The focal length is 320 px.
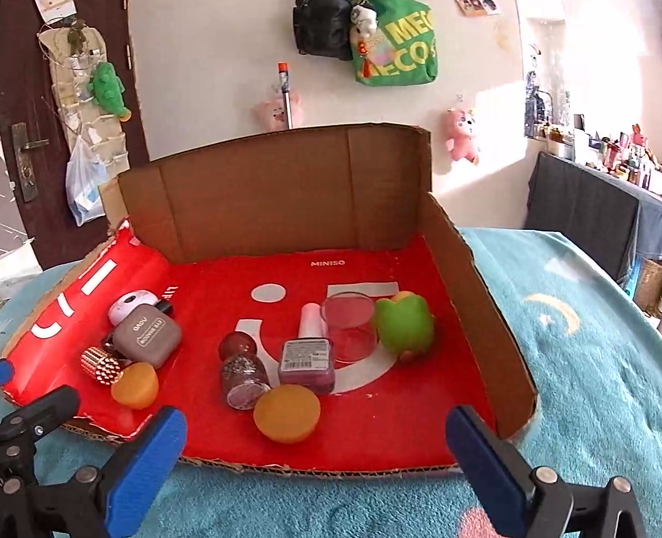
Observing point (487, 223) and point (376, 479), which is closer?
point (376, 479)

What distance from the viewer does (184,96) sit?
117.0 cm

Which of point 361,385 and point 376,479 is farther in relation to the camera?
point 361,385

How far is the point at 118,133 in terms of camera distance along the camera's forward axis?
0.996m

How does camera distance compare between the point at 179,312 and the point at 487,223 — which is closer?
the point at 179,312

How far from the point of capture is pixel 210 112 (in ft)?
3.985

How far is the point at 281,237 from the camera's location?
0.353m

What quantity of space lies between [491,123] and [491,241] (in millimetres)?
1150

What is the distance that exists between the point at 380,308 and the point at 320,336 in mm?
46

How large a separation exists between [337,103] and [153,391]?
1.295 m

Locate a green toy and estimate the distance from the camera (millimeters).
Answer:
[405,326], 197 millimeters

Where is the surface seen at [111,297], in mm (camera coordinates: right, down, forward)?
(-236, 22, 280)

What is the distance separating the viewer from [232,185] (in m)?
0.326

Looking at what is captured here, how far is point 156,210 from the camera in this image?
341 mm

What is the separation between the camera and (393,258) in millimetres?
335

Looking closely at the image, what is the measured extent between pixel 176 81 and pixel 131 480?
155.3cm

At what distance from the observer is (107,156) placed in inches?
37.11

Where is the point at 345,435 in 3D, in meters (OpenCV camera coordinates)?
(0.009, 0.094, 0.161)

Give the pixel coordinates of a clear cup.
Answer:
(349, 326)
